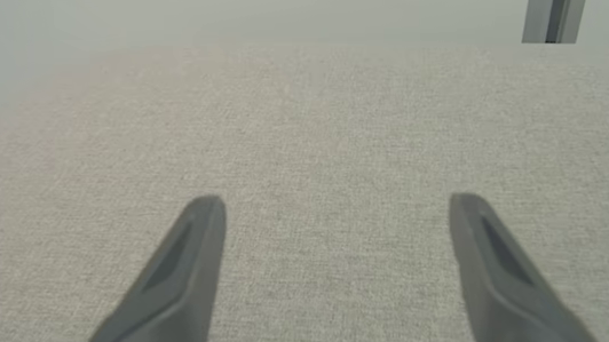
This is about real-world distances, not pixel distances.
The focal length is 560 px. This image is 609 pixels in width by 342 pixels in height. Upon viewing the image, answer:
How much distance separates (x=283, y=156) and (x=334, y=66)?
0.438 feet

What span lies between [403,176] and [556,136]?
3.76 inches

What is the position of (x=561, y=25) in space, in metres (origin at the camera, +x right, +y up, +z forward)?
(0.342, 0.194, 0.719)

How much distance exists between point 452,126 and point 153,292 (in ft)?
0.89

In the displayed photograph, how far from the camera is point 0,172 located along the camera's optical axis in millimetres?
342

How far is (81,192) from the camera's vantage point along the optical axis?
30.7 centimetres

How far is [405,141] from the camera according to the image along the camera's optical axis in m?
0.32

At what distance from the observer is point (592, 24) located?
0.70 metres

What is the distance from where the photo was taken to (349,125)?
336 millimetres

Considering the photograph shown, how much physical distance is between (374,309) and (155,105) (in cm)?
23.4

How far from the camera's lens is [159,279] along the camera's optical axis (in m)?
0.09

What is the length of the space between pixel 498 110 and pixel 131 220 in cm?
22.0

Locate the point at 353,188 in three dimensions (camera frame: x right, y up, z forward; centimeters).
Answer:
(2.5, -0.8, 28.2)

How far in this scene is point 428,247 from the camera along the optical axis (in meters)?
0.24

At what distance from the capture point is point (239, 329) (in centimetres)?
22.1

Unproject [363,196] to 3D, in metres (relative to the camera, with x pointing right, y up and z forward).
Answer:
(0.030, -0.012, 0.276)

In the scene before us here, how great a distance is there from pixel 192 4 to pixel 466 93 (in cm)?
52.7

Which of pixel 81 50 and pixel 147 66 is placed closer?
pixel 147 66

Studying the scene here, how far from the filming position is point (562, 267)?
0.745 feet
